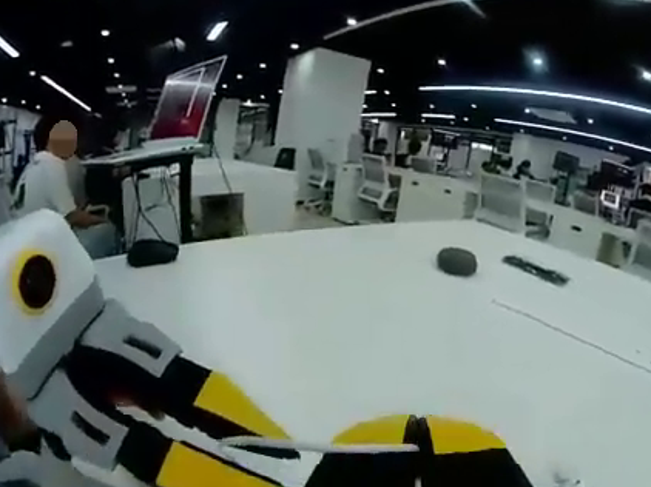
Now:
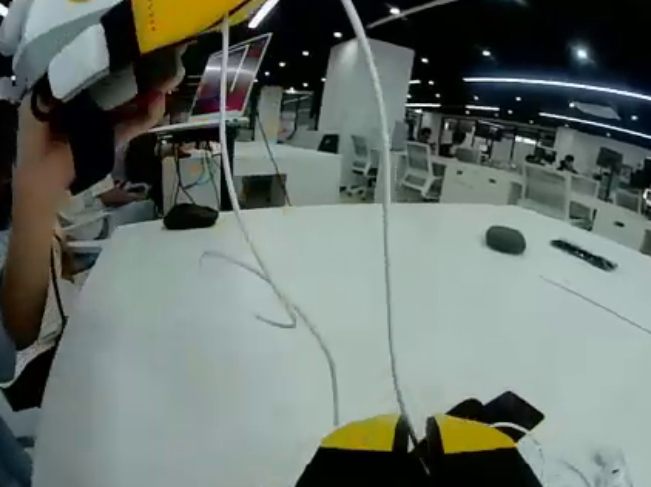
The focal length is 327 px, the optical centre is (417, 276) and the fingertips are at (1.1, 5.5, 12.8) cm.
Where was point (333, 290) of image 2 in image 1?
[291, 329]
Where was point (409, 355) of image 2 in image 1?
[364, 393]
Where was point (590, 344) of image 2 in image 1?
[537, 367]
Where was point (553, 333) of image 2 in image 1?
[500, 359]
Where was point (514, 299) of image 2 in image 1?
[463, 326]
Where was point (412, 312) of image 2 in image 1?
[365, 347]
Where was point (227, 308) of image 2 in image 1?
[198, 350]
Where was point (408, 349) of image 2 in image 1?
[363, 387]
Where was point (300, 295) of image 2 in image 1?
[260, 335]
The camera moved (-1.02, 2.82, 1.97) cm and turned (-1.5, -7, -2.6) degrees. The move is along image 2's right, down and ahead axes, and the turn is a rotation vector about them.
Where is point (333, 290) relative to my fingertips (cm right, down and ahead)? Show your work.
Same point in image 1: (291, 329)
Lens distortion: too large to triangulate
Depth by eye ≈ 32.5 cm
Right of the camera ≈ -8.5 cm
Down from the camera ≈ 1.5 cm
From the fingertips = (right, down, depth) - fingertips = (-8.5, 1.5, 32.5) - (1.1, 5.5, 12.8) = (-9.6, -4.0, 19.7) cm
Between the fingers? no
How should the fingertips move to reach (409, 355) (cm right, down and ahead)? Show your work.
Same point in image 1: (364, 393)
Lens distortion: too large to triangulate
Depth by eye ≈ 24.7 cm
Right of the camera = (x - centre x) * depth / focal length = (409 - 417) * 24.7 / 327 = -0.6 cm
Down from the camera = (y - centre y) * depth / focal length = (355 - 276) * 24.7 / 327 = 6.0 cm
From the fingertips = (right, down, depth) - fingertips = (-0.6, 6.0, 24.7) - (1.1, 5.5, 12.8) = (-1.7, 0.5, 11.9) cm
Between the fingers? no
